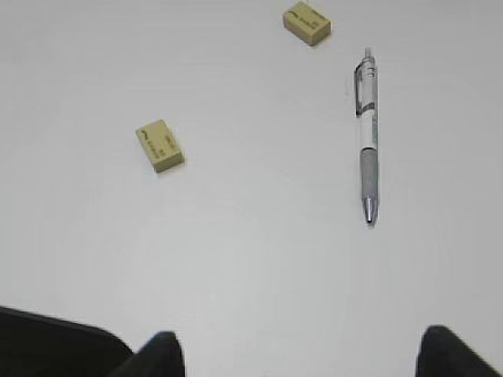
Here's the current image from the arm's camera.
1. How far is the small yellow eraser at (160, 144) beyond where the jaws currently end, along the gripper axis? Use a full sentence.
The approach depth from the fingertips to the small yellow eraser at (160, 144) is about 28.7 cm.
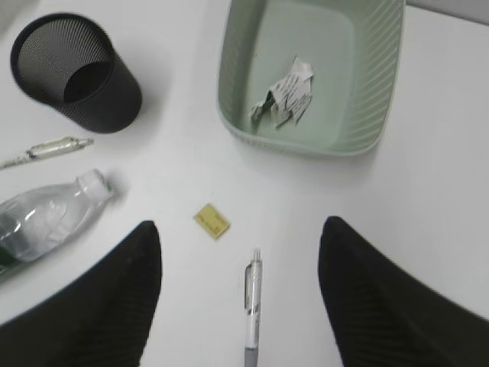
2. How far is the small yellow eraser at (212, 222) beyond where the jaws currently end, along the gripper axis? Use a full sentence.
The approach depth from the fingertips to the small yellow eraser at (212, 222) is about 22.0 cm.
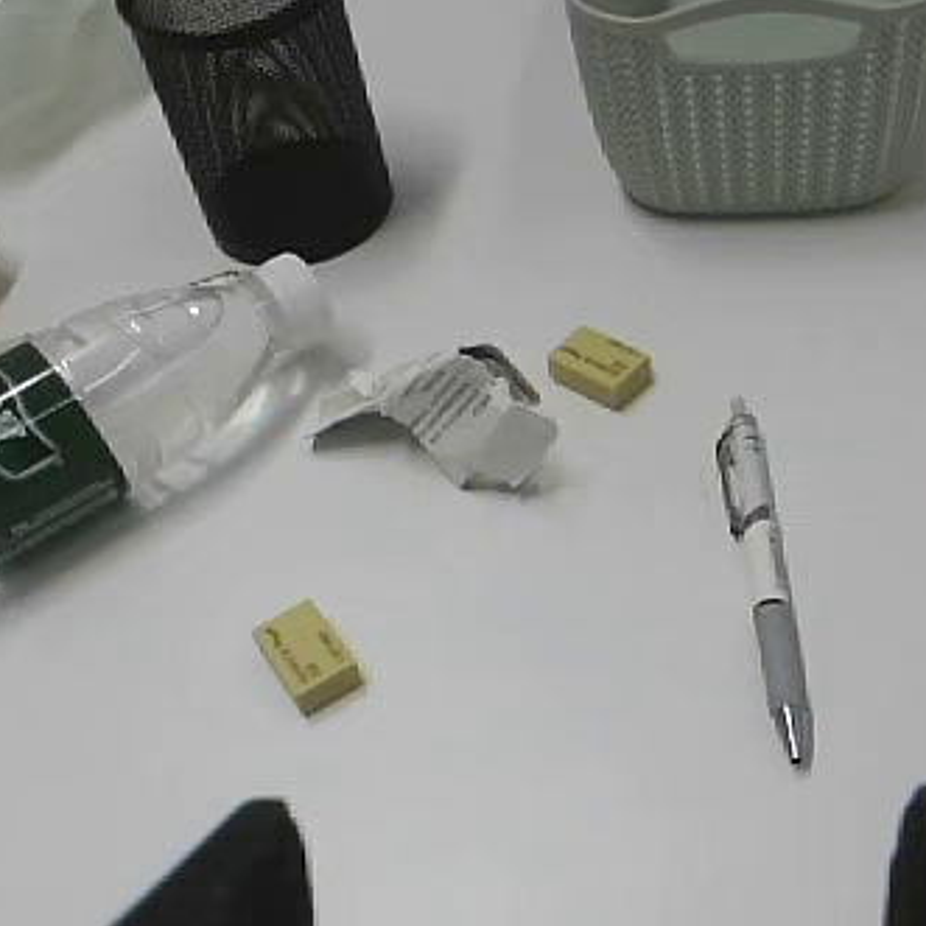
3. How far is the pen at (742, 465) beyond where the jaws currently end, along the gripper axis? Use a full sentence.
The approach depth from the fingertips to the pen at (742, 465) is about 33.3 cm.
